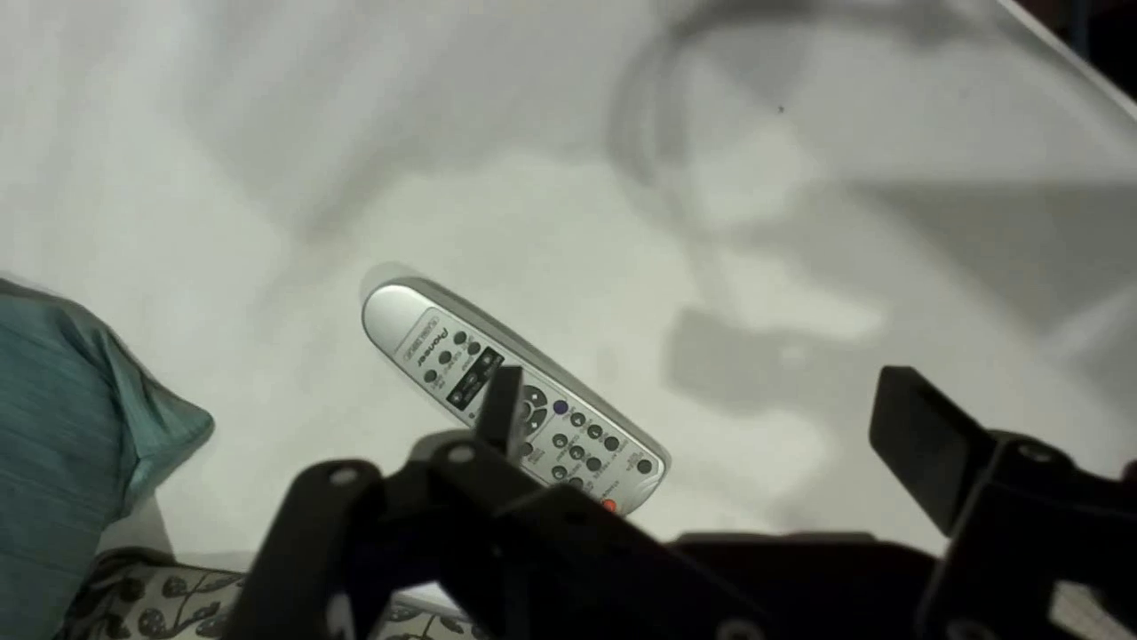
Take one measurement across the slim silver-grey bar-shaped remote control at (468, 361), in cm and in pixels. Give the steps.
Real span ≈ 17.5 cm
Edge pixels: (370, 285), (645, 500)
Span in pixels = √((645 − 370)² + (500 − 285)²) = 349 px
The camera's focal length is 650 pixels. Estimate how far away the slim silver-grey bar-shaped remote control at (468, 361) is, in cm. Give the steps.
Depth = focal length × real span / span in pixels = 650 × 17.5 / 349 = 32.6 cm
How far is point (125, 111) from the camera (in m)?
0.310
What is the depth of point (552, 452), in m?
0.322
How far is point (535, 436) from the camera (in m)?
0.319
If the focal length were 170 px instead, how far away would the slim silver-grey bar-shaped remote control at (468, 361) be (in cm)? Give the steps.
Depth = focal length × real span / span in pixels = 170 × 17.5 / 349 = 8.5 cm
